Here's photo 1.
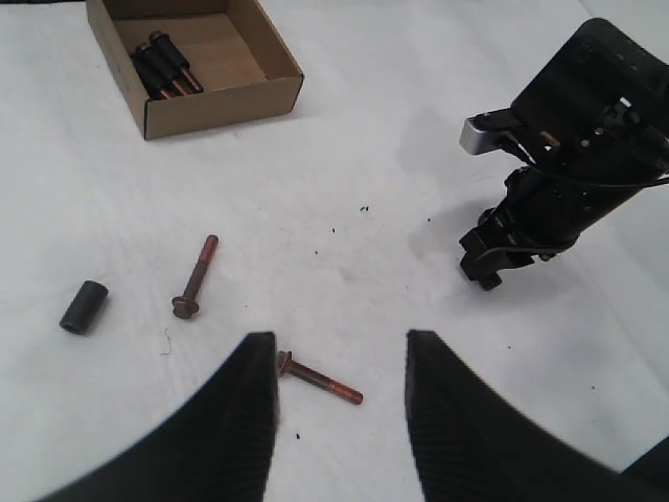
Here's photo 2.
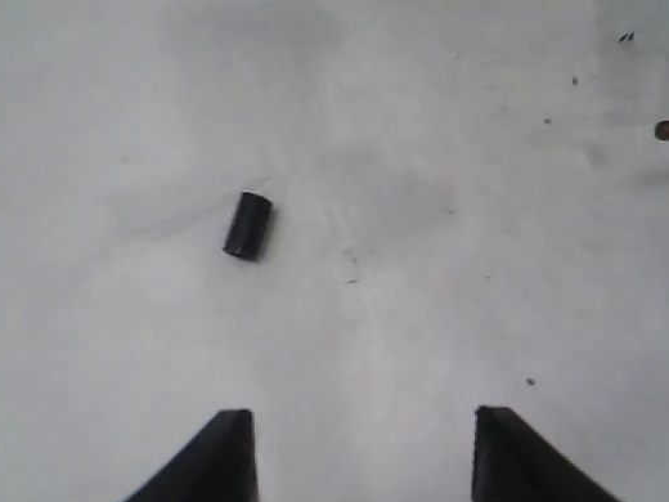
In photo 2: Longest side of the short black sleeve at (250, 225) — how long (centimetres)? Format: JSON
{"answer_cm": 3.5}
